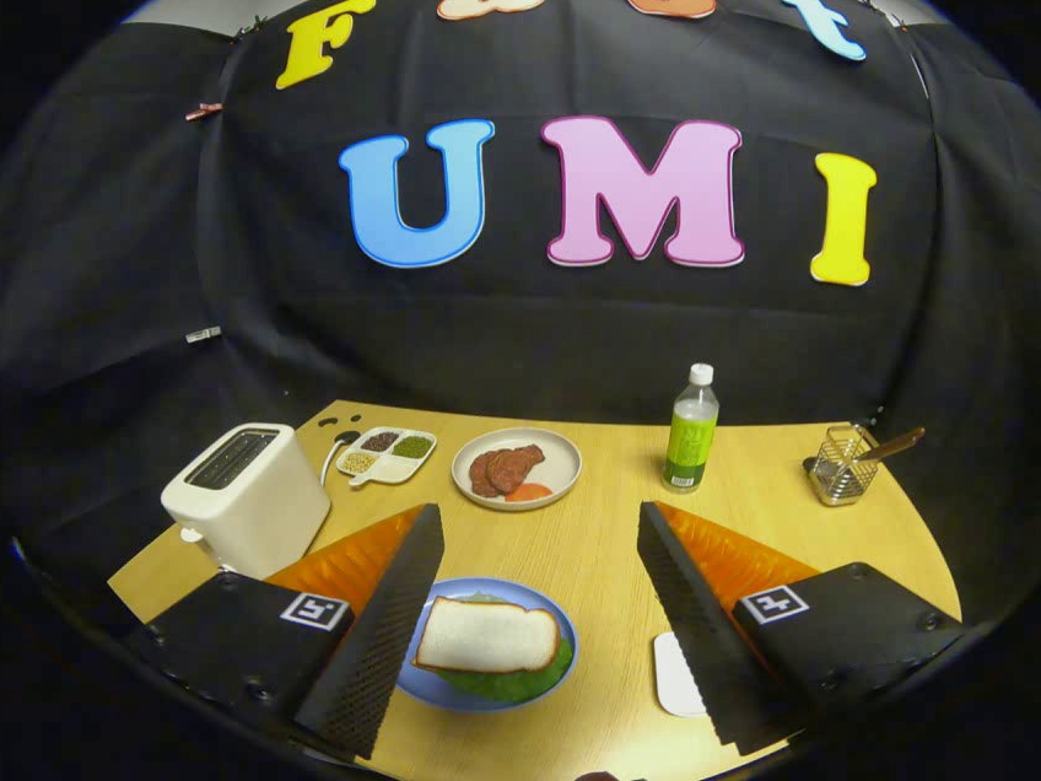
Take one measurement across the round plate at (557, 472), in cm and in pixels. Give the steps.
Actual size ≈ 20.1 cm
Opposite edges: (452, 469), (580, 469)
Size in the image = 580 - 452 = 128 px
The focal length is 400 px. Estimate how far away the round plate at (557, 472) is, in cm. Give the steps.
Depth = focal length · actual size / size in the image = 400 · 20.1 / 128 = 62.8 cm
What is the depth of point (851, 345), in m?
0.671
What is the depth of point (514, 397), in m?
0.821
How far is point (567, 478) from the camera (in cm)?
58.4
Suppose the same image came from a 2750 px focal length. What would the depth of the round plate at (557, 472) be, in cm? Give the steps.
Depth = focal length · actual size / size in the image = 2750 · 20.1 / 128 = 431.8 cm
